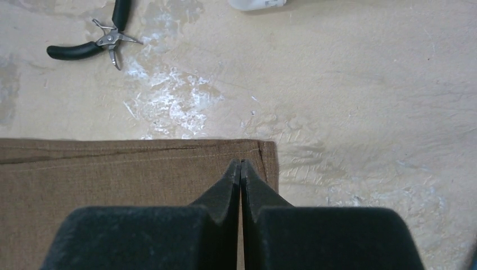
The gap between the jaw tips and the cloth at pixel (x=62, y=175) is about 211 mm.
